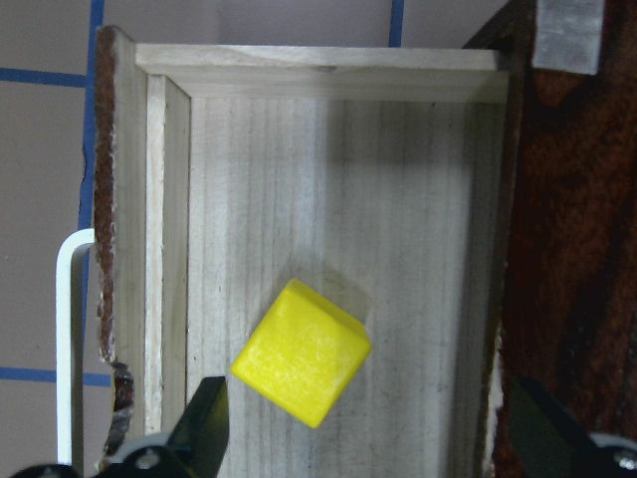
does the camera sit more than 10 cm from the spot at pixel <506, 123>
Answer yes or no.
yes
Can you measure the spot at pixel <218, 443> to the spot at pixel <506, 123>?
15.3 cm
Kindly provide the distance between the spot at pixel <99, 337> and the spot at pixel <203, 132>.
11.9 cm
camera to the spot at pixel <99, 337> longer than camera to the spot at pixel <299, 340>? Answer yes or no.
no
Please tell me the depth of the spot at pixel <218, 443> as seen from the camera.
13.5 cm
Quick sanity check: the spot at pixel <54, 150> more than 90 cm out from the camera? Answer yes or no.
no
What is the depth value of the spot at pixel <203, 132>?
25.1 cm
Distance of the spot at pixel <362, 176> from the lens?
25.5 cm
